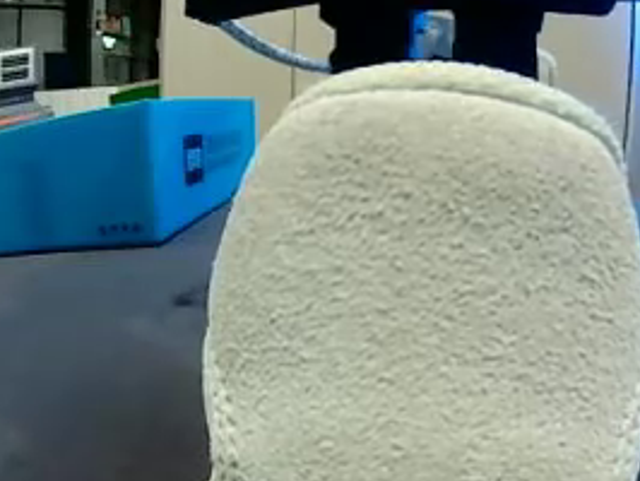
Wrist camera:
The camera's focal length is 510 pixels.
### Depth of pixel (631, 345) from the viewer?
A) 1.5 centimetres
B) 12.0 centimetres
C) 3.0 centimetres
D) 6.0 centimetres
D

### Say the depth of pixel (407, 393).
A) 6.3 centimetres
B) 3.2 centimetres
A

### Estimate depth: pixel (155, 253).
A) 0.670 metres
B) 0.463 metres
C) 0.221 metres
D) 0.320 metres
B

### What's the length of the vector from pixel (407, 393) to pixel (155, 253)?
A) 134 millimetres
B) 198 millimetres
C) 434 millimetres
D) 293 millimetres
C

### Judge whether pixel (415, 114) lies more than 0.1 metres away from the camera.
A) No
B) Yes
A

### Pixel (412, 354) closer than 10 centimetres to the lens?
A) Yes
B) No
A

